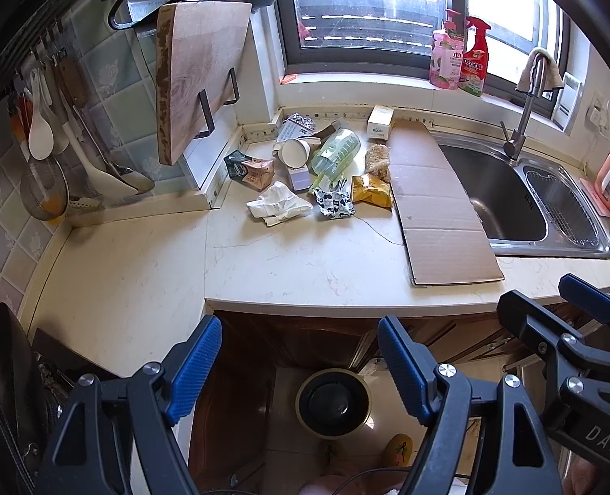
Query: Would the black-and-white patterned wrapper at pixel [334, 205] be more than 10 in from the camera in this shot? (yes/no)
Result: Yes.
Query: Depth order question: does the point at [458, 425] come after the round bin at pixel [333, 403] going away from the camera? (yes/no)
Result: No.
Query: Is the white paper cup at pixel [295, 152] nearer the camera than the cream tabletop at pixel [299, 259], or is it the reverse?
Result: The cream tabletop.
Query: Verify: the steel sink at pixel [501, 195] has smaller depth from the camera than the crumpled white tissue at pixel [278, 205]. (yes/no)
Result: No.
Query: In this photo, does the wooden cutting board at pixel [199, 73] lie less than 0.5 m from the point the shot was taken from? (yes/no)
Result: Yes.
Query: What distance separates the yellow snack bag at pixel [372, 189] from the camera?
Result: About 404 mm.
